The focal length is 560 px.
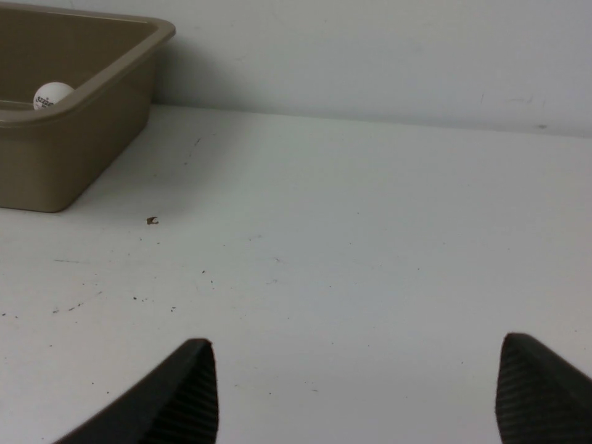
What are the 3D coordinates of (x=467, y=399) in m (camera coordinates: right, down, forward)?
(0.090, 0.093, 0.286)

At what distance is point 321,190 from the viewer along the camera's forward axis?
0.460m

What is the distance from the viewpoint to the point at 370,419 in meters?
0.278

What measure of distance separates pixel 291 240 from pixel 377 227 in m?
0.067

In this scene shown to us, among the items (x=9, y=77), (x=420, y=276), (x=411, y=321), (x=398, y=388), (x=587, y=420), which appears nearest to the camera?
(x=587, y=420)

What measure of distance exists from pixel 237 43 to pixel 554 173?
32.5cm

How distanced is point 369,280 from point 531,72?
1.017ft

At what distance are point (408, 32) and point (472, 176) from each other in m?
0.156

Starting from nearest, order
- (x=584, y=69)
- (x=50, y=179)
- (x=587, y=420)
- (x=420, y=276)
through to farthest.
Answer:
(x=587, y=420) < (x=420, y=276) < (x=50, y=179) < (x=584, y=69)

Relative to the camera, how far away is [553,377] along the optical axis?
9.1 centimetres

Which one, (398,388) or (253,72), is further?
(253,72)

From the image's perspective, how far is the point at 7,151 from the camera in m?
0.397

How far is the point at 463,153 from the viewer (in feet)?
1.693

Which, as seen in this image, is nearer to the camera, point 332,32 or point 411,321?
point 411,321

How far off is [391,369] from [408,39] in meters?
0.349

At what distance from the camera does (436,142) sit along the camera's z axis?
1.749ft

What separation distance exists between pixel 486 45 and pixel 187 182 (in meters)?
0.309

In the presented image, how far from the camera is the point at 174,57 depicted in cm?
57.8

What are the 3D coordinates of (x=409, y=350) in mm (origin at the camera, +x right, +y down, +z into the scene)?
(65, 74, 316)

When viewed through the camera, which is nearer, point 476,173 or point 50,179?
point 50,179

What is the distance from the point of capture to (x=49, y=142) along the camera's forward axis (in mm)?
392

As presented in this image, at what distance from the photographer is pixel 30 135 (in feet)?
1.254

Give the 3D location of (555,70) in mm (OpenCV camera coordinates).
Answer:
(253, -148, 531)
